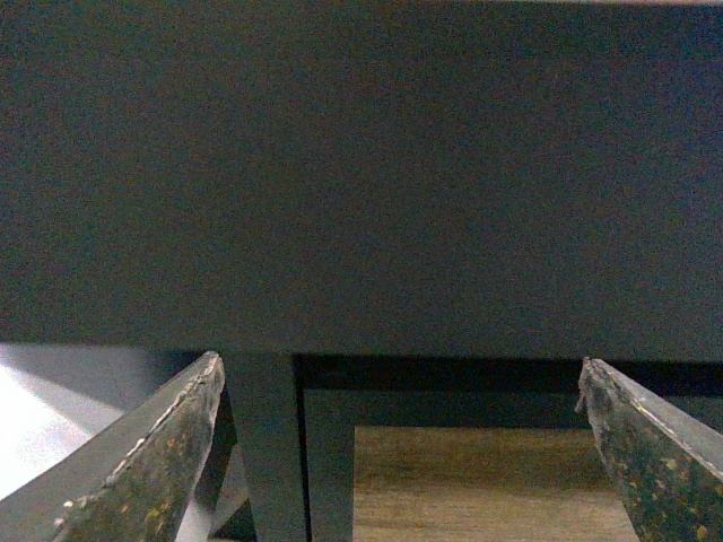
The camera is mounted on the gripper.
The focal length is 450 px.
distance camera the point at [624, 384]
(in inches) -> 3.5 inches.
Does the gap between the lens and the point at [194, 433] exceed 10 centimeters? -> Nope.
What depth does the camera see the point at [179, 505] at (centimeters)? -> 8.3 centimeters.
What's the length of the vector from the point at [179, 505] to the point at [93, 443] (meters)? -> 0.022 meters.
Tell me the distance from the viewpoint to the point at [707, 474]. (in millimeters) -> 68 millimeters.
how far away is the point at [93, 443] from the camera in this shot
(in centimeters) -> 7.0 centimeters.
